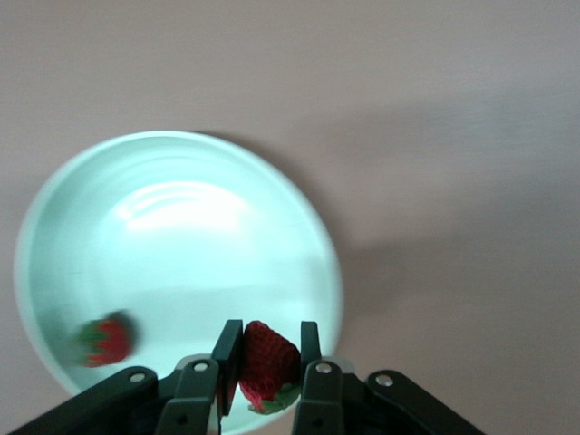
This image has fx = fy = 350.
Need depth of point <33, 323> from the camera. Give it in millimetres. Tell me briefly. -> Estimated at 224 mm.
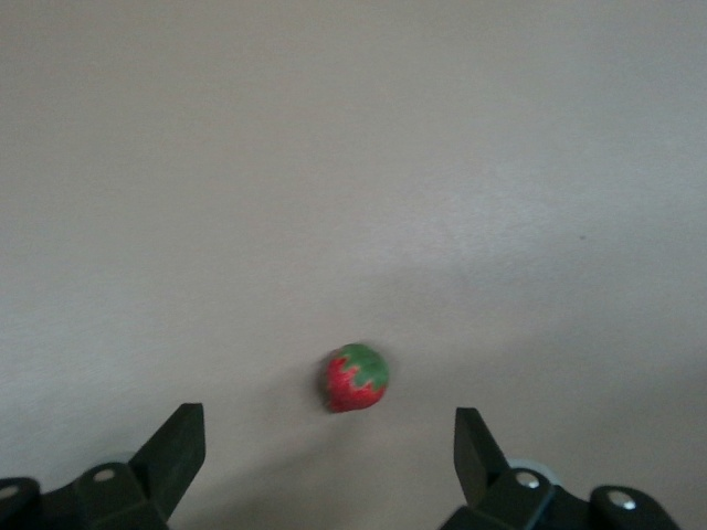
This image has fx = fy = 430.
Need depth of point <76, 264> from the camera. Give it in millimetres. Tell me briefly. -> Estimated at 215 mm.
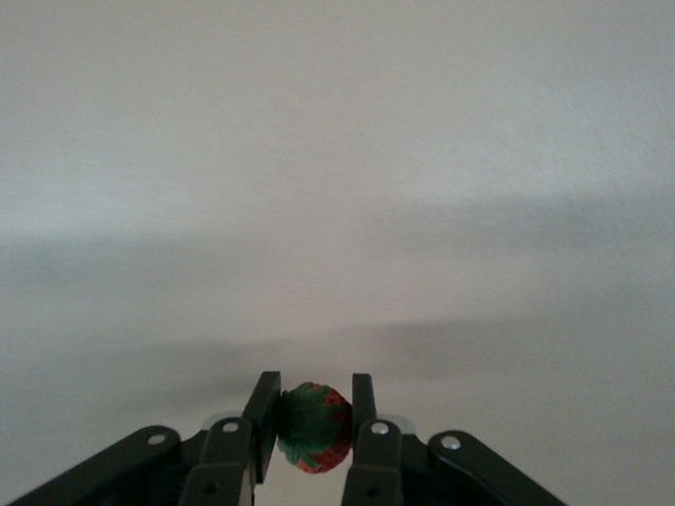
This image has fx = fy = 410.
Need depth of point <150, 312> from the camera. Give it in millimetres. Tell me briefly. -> Estimated at 233 mm.
